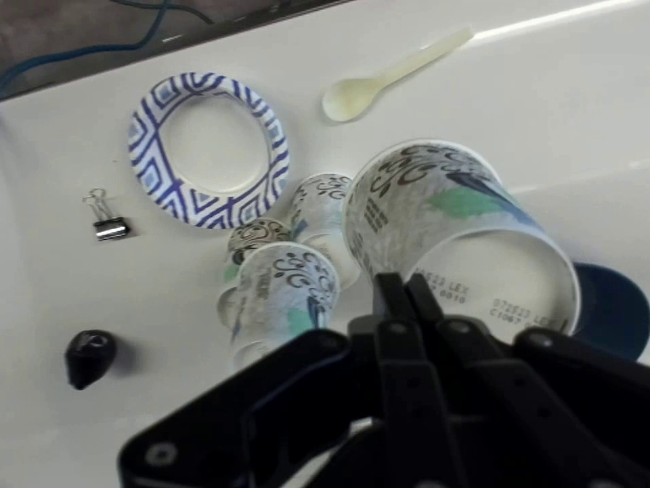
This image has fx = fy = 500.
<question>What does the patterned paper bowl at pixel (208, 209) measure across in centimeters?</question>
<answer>For the patterned paper bowl at pixel (208, 209), the width is 15.2 cm.</answer>
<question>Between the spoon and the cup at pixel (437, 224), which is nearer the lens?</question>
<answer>Comparing the cup at pixel (437, 224) and the spoon, the smaller distance from the camera belongs to the cup.</answer>
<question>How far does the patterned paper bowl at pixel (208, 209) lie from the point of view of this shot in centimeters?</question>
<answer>Relative to the camera, the patterned paper bowl at pixel (208, 209) sits at a depth of 51.1 cm.</answer>
